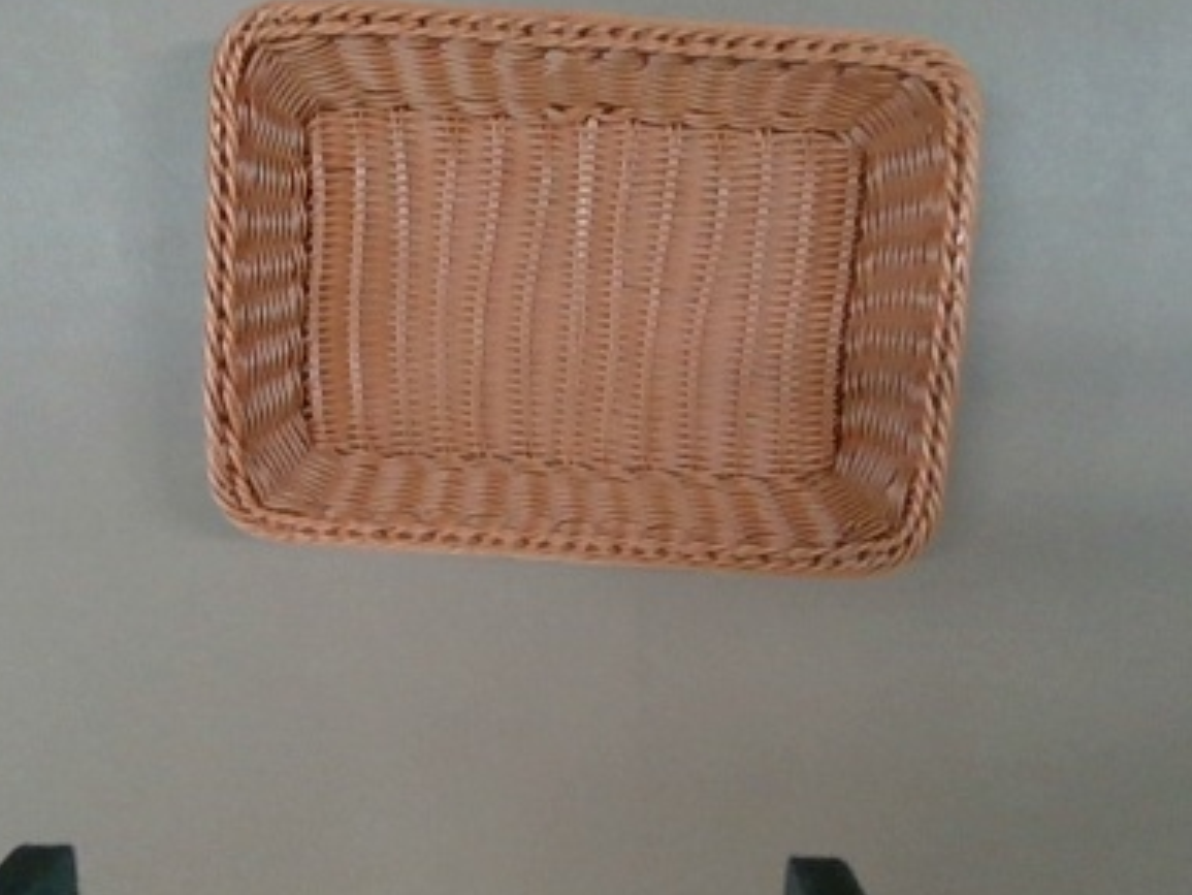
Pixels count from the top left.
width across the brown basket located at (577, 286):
24.2 centimetres
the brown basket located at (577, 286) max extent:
34.0 centimetres
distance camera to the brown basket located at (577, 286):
60.0 centimetres
